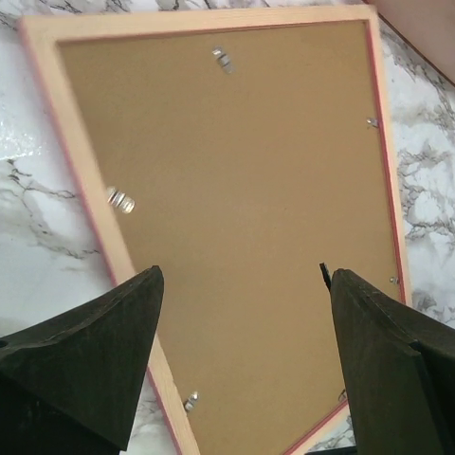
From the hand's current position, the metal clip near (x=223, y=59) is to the left.
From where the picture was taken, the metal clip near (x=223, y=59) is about 307 millimeters away.
